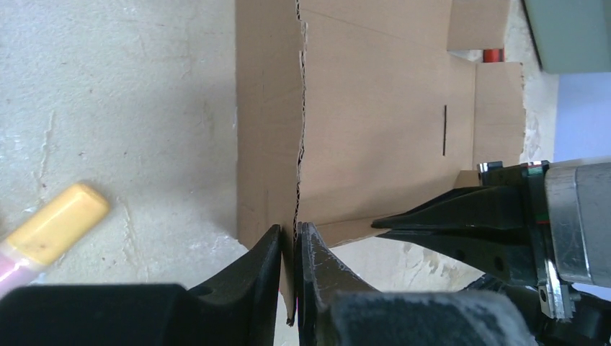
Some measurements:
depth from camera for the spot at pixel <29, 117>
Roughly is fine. 16 cm
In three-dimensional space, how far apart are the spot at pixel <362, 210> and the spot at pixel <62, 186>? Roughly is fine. 24 cm
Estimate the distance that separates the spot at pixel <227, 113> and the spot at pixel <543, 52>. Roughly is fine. 53 cm
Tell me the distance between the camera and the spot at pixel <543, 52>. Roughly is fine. 49 cm
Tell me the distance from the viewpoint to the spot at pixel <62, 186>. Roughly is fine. 17 cm
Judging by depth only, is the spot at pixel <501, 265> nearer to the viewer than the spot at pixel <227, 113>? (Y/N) Y
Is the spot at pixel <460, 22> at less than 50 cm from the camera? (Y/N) Y
